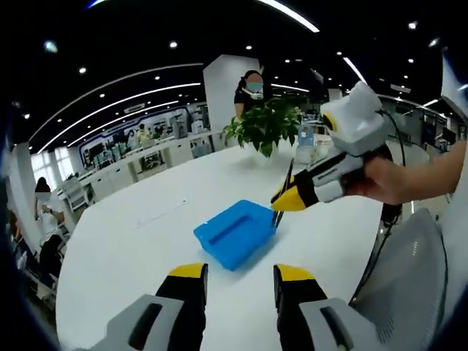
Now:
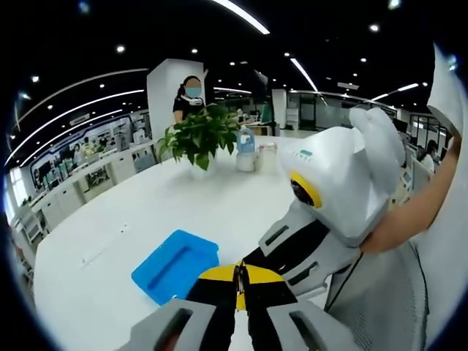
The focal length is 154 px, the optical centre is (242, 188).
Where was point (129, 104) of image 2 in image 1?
[185, 96]
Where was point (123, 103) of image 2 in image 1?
[180, 95]
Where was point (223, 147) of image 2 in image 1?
[285, 138]
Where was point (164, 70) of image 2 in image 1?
[220, 65]
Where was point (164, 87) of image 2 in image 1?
[221, 81]
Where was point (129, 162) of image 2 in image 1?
[186, 149]
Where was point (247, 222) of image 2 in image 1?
hidden
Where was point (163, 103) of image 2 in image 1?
[221, 96]
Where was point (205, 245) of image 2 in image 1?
[266, 214]
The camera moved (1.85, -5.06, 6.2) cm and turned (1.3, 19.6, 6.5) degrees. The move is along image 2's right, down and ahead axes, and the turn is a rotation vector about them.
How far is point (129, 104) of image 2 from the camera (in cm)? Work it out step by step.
Same point in image 1: (185, 96)
Lens distortion: too large to triangulate
Estimated depth: about 347.2 cm
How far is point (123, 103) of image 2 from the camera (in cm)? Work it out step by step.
Same point in image 1: (180, 95)
Lens distortion: too large to triangulate
Estimated depth: about 330.0 cm
